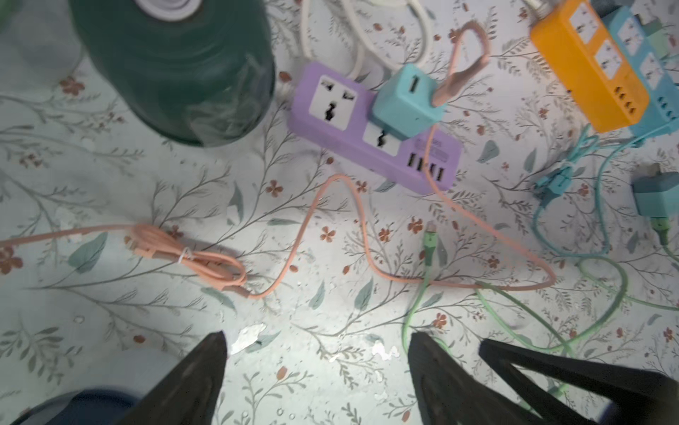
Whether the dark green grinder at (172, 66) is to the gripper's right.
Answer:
no
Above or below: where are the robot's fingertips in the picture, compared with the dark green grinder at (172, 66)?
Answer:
In the picture, the robot's fingertips are below the dark green grinder at (172, 66).
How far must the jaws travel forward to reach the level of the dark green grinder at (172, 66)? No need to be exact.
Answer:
That'd be 2in.
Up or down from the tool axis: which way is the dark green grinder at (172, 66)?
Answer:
It's up in the gripper's frame.
